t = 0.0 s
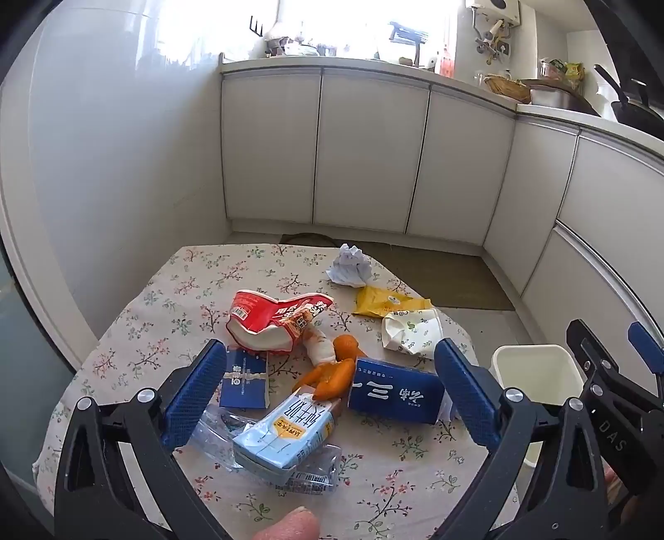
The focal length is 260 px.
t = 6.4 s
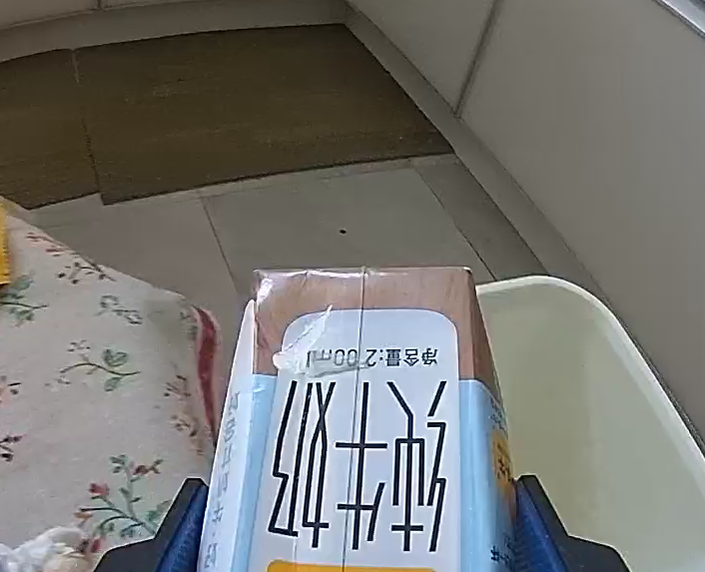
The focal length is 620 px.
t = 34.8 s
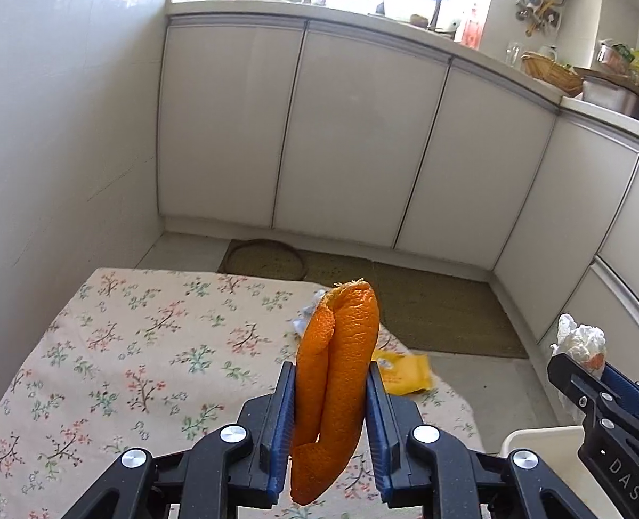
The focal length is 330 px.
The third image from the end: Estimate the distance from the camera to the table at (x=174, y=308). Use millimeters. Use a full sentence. The table at (x=174, y=308) lies at roughly 329 millimetres from the camera.
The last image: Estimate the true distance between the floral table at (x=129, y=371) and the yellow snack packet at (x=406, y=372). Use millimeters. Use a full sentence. Going straight from the floral table at (x=129, y=371) to the yellow snack packet at (x=406, y=372) covers 348 millimetres.
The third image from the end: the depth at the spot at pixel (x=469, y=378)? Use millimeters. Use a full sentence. The range from the camera to the spot at pixel (x=469, y=378) is 70 millimetres.
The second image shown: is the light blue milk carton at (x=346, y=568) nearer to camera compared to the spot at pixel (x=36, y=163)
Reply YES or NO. YES
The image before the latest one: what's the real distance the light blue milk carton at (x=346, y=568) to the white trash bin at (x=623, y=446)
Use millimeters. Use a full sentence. From the light blue milk carton at (x=346, y=568) to the white trash bin at (x=623, y=446) it is 288 millimetres.
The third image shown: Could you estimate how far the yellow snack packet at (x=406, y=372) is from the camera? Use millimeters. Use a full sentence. The camera's distance to the yellow snack packet at (x=406, y=372) comes out to 401 millimetres.
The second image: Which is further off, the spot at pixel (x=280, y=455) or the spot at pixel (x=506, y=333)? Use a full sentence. Of the spot at pixel (x=280, y=455) and the spot at pixel (x=506, y=333), the more distant from the viewpoint is the spot at pixel (x=506, y=333).
